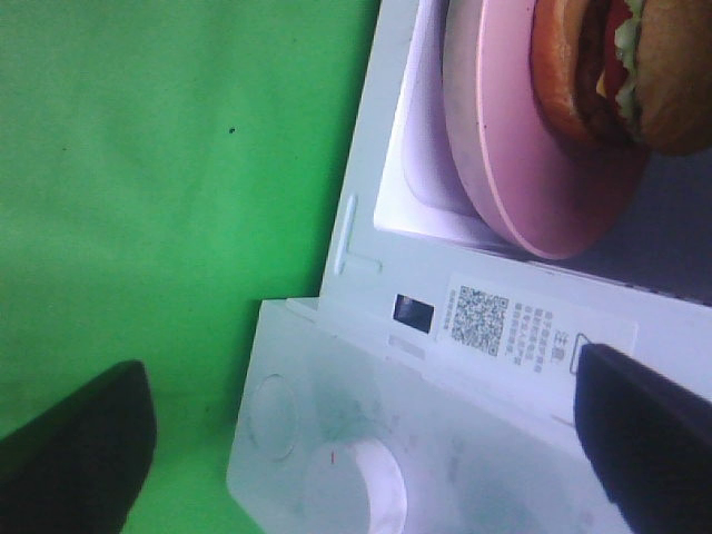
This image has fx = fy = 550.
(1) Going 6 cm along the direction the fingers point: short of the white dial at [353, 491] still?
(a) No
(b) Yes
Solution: a
